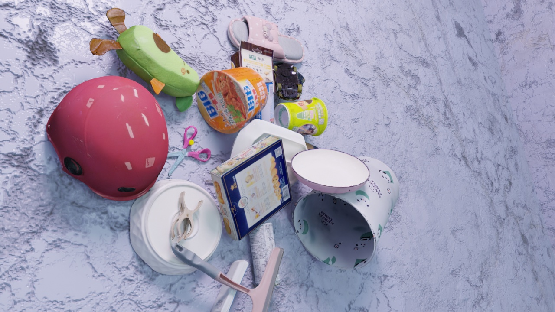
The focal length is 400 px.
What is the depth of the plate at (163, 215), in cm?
83.5
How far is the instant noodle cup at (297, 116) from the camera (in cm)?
110.0
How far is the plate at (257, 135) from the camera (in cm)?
98.5
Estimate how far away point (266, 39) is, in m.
1.106
